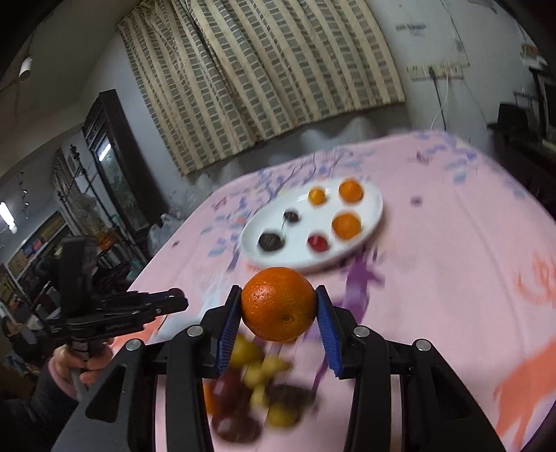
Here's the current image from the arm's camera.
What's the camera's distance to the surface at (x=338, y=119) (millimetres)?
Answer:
Looks like 944 millimetres.
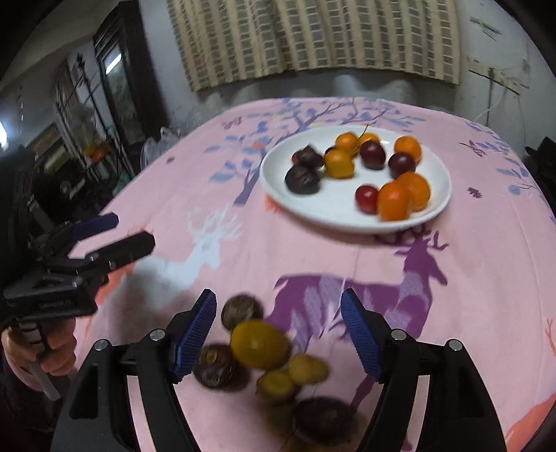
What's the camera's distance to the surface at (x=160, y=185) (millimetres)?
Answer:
Looks like 369 millimetres.
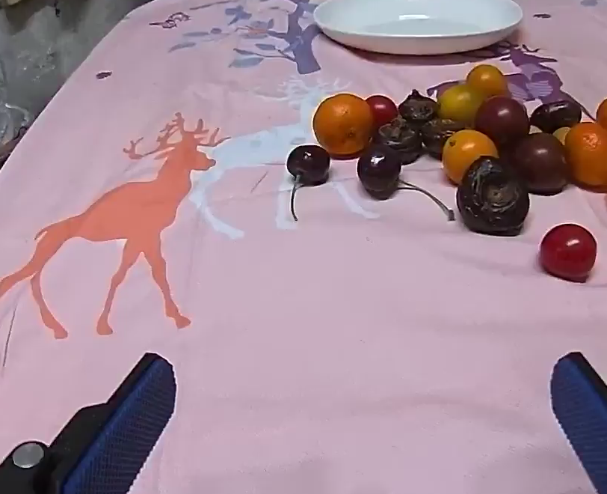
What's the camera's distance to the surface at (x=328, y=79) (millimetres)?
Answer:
Looks like 436 millimetres.
